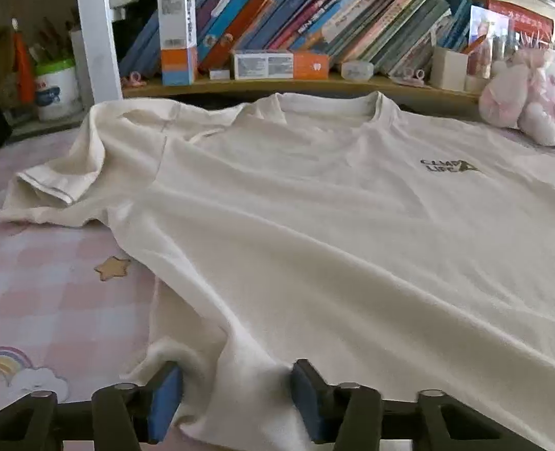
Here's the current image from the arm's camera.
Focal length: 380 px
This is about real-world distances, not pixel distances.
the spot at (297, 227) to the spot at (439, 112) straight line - 48.3 centimeters.
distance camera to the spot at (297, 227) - 28.2 centimeters.
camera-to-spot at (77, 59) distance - 50.5 centimeters.
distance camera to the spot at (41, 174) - 30.8 centimeters.
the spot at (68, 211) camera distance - 28.6 centimeters.
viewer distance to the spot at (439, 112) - 62.1 centimeters.
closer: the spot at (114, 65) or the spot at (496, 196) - The spot at (496, 196).
